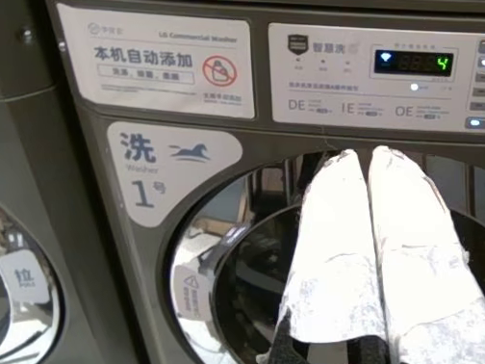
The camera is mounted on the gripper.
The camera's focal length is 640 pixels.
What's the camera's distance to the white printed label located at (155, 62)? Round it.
60 centimetres
